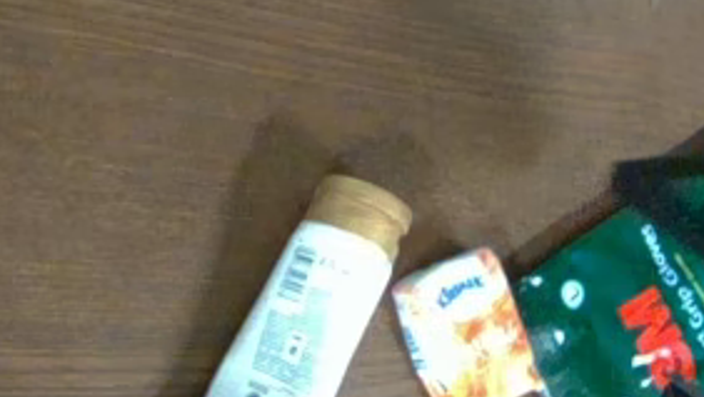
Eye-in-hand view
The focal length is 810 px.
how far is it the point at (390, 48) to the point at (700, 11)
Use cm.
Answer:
22.8 cm
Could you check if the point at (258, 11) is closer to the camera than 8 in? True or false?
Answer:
False
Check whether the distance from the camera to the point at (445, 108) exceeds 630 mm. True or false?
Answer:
False
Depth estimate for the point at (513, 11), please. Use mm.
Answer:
479 mm
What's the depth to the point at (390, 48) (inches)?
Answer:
17.4 in
